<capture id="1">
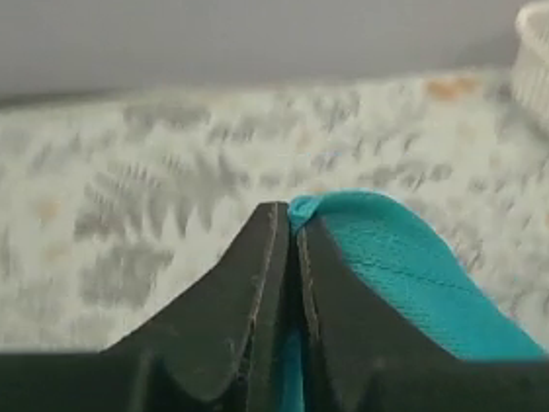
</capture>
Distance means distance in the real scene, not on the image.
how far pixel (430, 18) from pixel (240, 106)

234 millimetres

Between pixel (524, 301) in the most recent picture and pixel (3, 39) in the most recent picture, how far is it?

495 millimetres

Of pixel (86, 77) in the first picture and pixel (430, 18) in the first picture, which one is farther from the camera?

pixel (430, 18) in the first picture

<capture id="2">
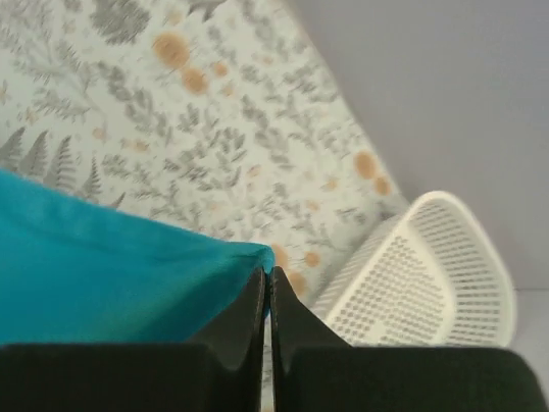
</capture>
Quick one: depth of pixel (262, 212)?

497 millimetres

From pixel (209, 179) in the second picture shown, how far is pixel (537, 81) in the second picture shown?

367 millimetres

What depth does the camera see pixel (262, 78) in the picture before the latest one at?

782 millimetres

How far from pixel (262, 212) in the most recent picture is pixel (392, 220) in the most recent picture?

169 millimetres

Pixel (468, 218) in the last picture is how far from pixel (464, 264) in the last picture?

76 millimetres

